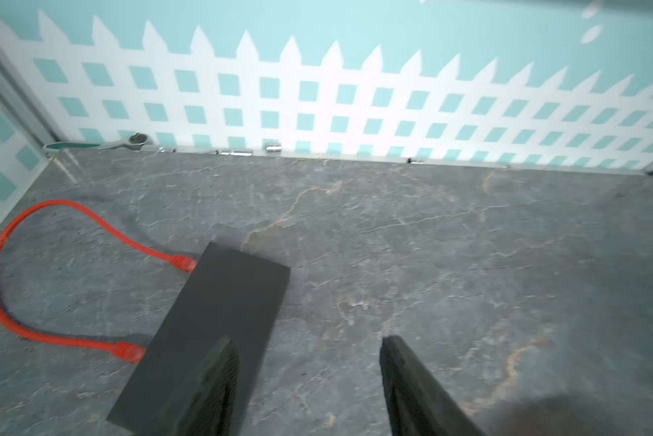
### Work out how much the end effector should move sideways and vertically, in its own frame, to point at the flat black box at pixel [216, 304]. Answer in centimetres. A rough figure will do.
left by 9 centimetres and down by 10 centimetres

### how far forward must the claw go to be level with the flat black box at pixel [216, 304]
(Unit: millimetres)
120 millimetres

